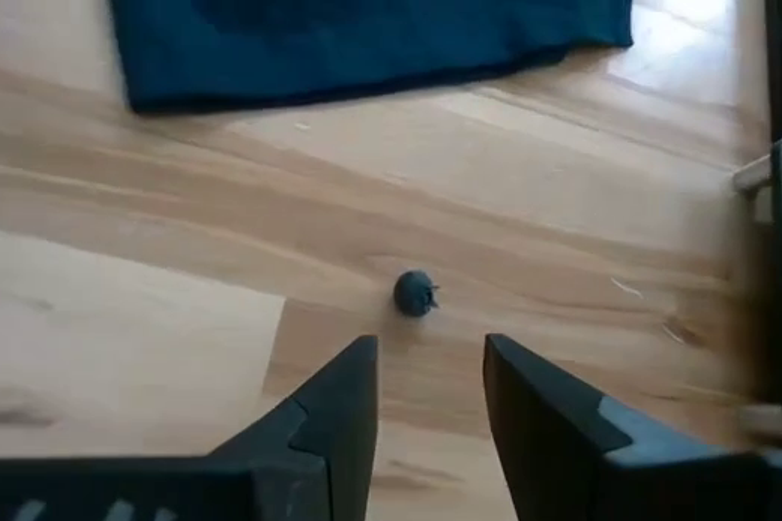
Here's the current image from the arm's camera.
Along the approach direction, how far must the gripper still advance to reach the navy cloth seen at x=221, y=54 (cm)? About 9.5cm along the axis.
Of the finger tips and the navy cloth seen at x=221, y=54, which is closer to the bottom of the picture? The finger tips are nearer the bottom of the picture than the navy cloth seen at x=221, y=54.
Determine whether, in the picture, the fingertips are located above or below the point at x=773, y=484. The fingertips appear above the point at x=773, y=484 in the picture.
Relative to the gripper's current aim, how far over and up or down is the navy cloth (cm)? It needs 7.3cm left and 6.7cm up.
